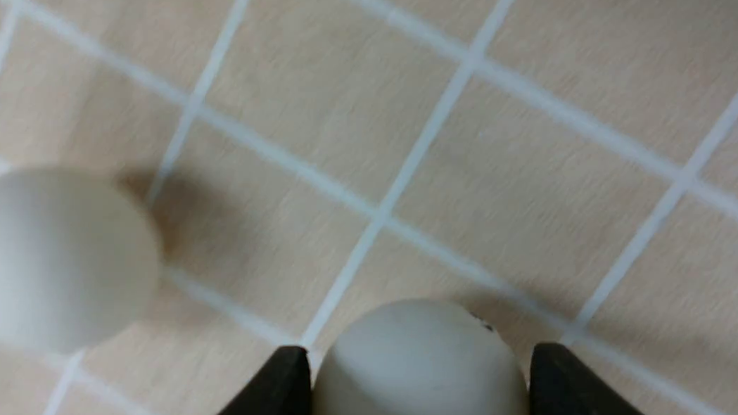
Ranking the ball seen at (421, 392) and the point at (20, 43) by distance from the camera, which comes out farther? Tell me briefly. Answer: The point at (20, 43), by depth.
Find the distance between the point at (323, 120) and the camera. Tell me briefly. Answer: I'd estimate 13.7cm.
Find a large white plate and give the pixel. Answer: There isn't a large white plate in this view.
